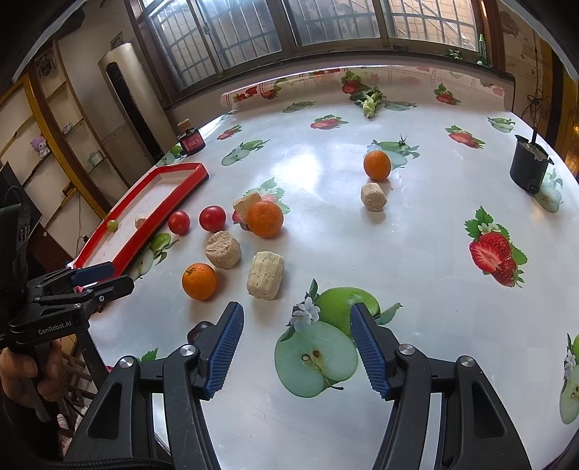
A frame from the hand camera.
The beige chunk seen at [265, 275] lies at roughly 7in from the camera.
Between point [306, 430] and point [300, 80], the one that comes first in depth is point [306, 430].
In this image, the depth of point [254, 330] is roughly 7in.
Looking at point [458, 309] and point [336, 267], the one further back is point [336, 267].
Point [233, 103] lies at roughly 23in from the camera.
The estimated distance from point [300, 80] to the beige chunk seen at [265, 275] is 23in.
